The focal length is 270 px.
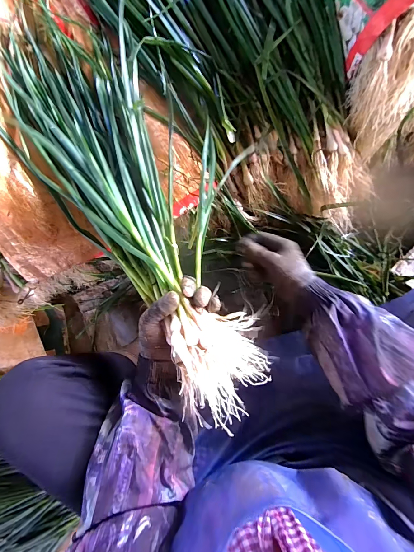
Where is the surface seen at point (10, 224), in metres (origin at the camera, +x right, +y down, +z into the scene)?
(-0.310, -0.081, 0.384)

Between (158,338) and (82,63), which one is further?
(82,63)

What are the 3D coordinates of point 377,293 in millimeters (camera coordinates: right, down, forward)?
(339, 35, 597)

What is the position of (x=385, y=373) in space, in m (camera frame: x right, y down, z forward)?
(0.184, 0.103, 0.311)

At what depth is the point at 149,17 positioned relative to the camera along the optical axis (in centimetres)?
42.3

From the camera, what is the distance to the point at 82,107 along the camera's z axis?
40.3cm

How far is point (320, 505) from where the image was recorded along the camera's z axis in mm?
264

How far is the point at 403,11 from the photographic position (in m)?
0.37

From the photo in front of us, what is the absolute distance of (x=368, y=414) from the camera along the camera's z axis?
1.098ft

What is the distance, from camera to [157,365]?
1.121 feet

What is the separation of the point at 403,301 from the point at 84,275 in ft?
2.03

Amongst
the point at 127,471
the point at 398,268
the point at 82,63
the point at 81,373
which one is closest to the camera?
the point at 127,471

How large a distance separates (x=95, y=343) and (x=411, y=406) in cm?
69.4

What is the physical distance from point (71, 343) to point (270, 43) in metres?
0.81

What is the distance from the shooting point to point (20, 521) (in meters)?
0.68

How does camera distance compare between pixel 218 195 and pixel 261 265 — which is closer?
pixel 261 265

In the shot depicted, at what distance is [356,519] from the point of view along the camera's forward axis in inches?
9.33

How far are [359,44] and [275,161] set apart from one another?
17.9 centimetres

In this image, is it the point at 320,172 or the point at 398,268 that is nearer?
the point at 320,172

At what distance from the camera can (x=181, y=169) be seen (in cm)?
44.5

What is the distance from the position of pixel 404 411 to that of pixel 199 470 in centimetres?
26.1

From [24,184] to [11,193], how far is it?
23mm

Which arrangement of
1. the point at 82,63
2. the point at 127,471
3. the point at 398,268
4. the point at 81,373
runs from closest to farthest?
the point at 127,471, the point at 81,373, the point at 82,63, the point at 398,268
